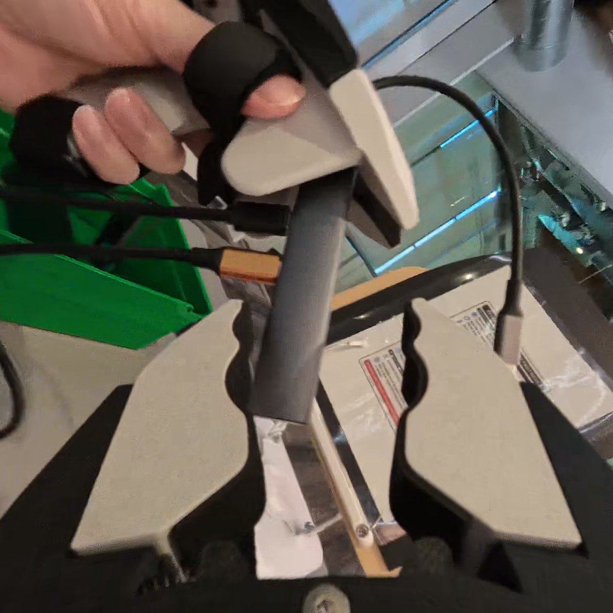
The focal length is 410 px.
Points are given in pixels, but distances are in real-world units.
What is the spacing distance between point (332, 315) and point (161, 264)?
219 millimetres

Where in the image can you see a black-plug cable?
[261, 216]

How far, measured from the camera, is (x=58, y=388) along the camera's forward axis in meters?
0.367

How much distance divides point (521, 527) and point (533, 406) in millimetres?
30

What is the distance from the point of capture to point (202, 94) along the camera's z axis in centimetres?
14.3

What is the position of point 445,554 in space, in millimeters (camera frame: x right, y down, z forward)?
(20, 36, 56)

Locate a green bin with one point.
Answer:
(30, 261)

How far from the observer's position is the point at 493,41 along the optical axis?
10.204ft

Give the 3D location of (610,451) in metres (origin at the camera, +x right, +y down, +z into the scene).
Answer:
(0.326, 0.156, 0.407)

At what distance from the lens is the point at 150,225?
0.539m

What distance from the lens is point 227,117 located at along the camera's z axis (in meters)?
0.146

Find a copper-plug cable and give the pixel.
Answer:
(248,265)

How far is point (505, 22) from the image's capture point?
3.113 metres

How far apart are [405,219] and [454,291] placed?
389 mm

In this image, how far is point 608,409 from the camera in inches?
16.02

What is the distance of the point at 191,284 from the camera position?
48.7 cm
